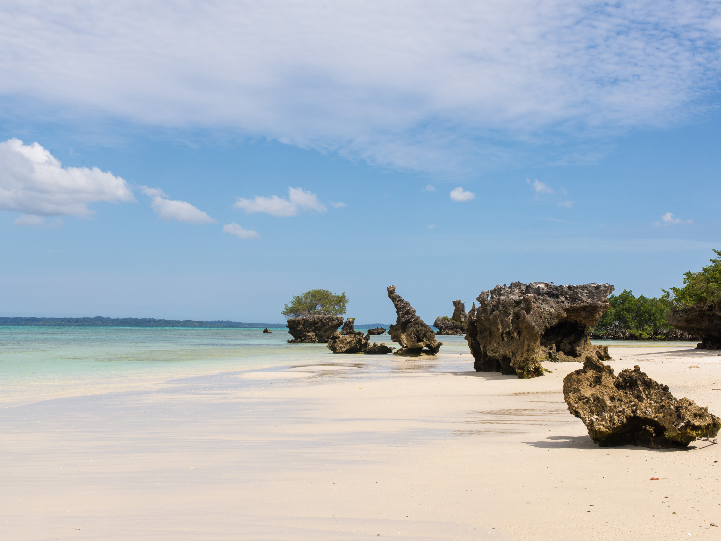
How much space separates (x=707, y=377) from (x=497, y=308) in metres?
5.27

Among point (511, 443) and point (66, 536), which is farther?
point (511, 443)

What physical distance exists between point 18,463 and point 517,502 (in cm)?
481

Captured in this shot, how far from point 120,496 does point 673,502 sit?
4.09 m

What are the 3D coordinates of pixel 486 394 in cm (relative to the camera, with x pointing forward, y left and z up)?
(1059, -240, -237)

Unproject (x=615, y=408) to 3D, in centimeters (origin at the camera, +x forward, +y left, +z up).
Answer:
(556, -254, -138)

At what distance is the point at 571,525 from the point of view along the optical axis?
3.52m

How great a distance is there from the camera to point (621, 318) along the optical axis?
54.1 meters

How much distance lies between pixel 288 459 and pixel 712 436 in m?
4.07

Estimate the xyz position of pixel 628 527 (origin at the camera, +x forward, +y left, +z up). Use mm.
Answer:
(3468, -1661, -1594)

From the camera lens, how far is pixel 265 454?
5.72m

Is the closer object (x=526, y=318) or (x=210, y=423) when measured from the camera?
(x=210, y=423)

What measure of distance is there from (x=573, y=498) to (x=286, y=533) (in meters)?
2.07

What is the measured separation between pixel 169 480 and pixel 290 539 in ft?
5.93

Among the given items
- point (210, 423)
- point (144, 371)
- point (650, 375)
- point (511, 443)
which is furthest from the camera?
point (144, 371)

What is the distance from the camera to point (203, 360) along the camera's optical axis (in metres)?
23.4

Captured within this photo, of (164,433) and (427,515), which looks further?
(164,433)

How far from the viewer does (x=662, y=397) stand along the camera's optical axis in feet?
18.3

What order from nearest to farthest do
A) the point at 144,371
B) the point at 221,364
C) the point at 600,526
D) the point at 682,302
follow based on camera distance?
the point at 600,526 → the point at 144,371 → the point at 221,364 → the point at 682,302

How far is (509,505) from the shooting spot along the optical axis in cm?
391

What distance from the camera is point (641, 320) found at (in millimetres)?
53184

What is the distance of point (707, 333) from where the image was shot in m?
23.3

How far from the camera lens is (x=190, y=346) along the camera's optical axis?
35.8 m
